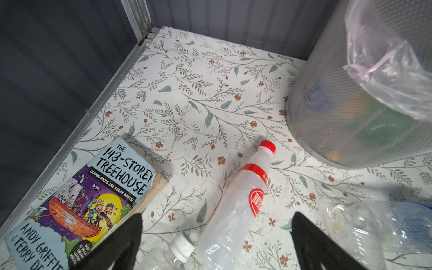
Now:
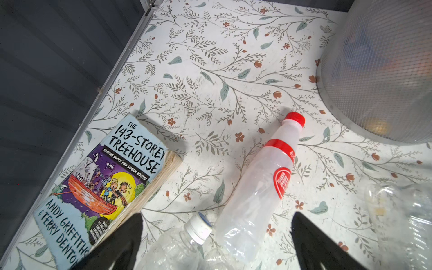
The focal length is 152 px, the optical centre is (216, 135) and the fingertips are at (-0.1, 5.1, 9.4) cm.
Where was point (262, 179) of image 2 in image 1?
[239, 199]
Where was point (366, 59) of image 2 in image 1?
[320, 102]
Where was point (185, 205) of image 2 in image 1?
[169, 225]
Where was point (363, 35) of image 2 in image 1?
[317, 83]
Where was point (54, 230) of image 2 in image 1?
[28, 257]
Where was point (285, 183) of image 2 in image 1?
[259, 202]
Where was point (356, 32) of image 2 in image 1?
[312, 80]
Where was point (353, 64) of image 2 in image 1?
[311, 104]
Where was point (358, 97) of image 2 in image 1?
[315, 131]
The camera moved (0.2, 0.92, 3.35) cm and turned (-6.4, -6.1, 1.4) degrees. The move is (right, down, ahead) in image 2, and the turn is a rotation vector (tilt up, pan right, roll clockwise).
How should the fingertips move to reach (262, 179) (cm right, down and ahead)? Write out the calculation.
In image 1: (239, 199)
Lens distortion: small
With the camera's turn undone = (239, 199) rotated by (6.4, 6.1, -1.4) degrees = (256, 180)
Shift in x = 256 - 262 = -6 px, too small to triangulate
Estimated depth ≈ 18.9 cm
Right of the camera ≈ 5.8 cm
Down from the camera ≈ 5.2 cm
From the fingertips = (right, down, depth) - fingertips = (5.8, 5.2, 18.9) - (-0.1, 5.1, 9.4) = (5.9, 0.1, 9.5) cm
Would closing now pinch that exact spot? no
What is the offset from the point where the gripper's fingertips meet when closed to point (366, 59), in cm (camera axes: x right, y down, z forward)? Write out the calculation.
In image 1: (320, 102)
Lens distortion: small
With the camera's turn undone = (320, 102) rotated by (6.4, 6.1, -1.4) degrees = (349, 77)
Shift in y = 77 - 59 = 18 px
Pixels from centre = 77 - 135 = -58 px
Depth = (focal length * move down - pixels from centre * move ahead) / shift = (152 * 0.92 - (-58) * 3.35) / 18 = (139.84 - (-194.3)) / 18 = 334.14 / 18 = 18.6 cm
Right of the camera ≈ 18.5 cm
Down from the camera ≈ -8.7 cm
From the fingertips = (right, down, depth) - fingertips = (18.5, -8.7, 18.6) - (-0.1, 5.1, 9.4) = (18.6, -13.8, 9.2) cm
Would closing now pinch that exact spot? no
